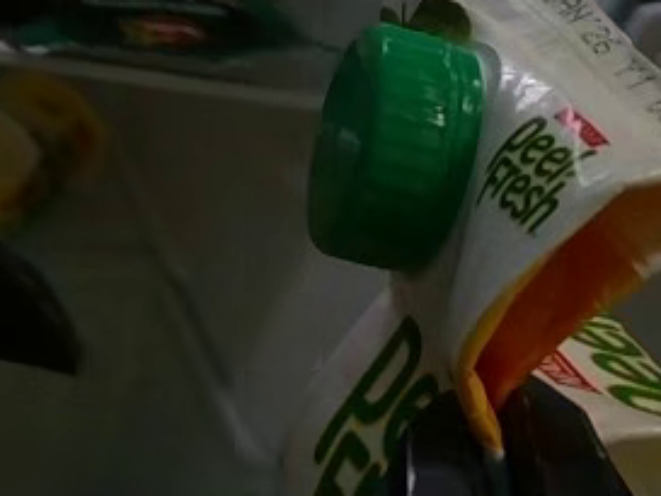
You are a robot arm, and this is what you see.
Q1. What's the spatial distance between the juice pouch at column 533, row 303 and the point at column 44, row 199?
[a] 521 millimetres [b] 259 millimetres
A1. a

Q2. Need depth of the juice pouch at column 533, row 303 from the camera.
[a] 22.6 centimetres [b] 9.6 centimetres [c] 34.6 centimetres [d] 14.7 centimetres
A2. b

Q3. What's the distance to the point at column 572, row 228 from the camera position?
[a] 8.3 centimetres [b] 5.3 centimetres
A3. a

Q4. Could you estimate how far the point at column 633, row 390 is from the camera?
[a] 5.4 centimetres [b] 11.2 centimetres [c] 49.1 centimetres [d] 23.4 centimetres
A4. b

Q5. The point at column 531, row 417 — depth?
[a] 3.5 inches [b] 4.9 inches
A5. a

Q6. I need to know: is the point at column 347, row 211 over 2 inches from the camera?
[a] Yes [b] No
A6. a

